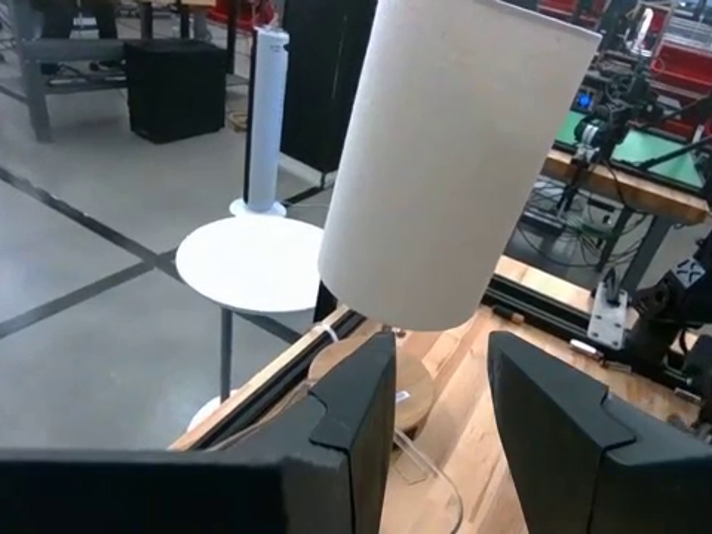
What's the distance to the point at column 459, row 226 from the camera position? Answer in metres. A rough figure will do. 0.3 m
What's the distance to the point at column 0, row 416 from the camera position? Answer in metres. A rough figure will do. 1.5 m
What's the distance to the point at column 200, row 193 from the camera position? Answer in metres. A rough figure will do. 2.8 m
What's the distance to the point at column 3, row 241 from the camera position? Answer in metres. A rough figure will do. 2.2 m
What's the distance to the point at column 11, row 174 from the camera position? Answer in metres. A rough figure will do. 2.7 m
